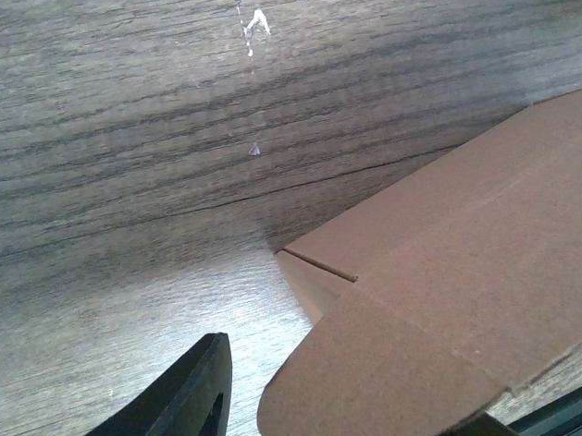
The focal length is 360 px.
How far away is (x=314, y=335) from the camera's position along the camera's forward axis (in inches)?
3.34

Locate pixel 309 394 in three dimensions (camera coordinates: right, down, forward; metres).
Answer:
(0.004, 0.035, 0.071)

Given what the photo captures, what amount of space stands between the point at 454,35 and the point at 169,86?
160mm

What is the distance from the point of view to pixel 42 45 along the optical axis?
15.5 cm

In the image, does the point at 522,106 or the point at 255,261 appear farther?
the point at 522,106

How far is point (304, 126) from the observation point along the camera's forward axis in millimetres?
184

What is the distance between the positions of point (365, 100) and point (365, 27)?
39mm

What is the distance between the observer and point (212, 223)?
0.571 ft

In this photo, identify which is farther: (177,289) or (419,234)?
(177,289)

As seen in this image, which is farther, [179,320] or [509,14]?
[509,14]

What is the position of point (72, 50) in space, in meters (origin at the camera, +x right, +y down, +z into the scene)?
(-0.095, -0.073, 0.158)

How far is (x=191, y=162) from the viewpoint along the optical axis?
17.1 cm

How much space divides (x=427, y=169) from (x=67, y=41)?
17.9cm

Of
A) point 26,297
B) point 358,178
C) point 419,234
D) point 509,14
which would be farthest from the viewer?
point 509,14

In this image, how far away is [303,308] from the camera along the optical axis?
17.7 cm

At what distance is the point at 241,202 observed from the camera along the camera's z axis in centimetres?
17.7

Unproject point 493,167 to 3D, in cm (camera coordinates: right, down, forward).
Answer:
(7.8, -1.9, 13.7)

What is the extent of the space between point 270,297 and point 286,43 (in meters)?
0.13

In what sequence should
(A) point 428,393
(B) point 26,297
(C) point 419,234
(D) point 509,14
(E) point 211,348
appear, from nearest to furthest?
(A) point 428,393, (E) point 211,348, (C) point 419,234, (B) point 26,297, (D) point 509,14

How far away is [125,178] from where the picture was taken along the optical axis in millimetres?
164

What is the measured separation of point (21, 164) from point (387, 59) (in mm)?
182

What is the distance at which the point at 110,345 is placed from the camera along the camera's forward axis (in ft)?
0.54

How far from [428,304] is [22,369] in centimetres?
17.3
